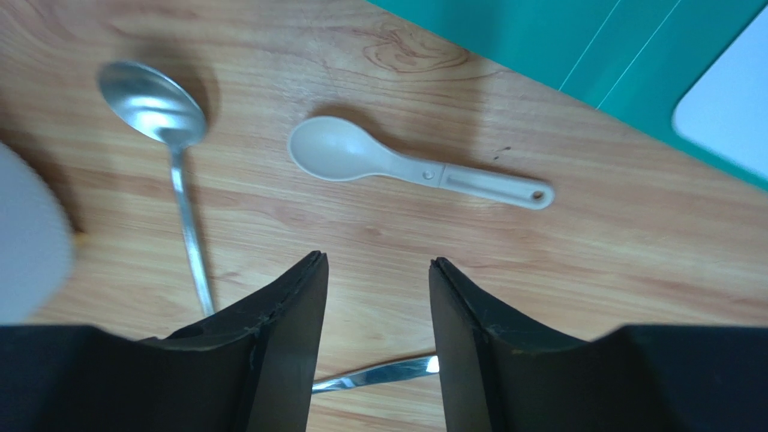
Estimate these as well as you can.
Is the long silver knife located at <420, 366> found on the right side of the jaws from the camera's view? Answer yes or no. Yes
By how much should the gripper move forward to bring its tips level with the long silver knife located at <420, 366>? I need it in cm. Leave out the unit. 1.1
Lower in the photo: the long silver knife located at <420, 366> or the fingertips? The long silver knife located at <420, 366>
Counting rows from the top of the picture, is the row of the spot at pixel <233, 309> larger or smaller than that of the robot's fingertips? Larger
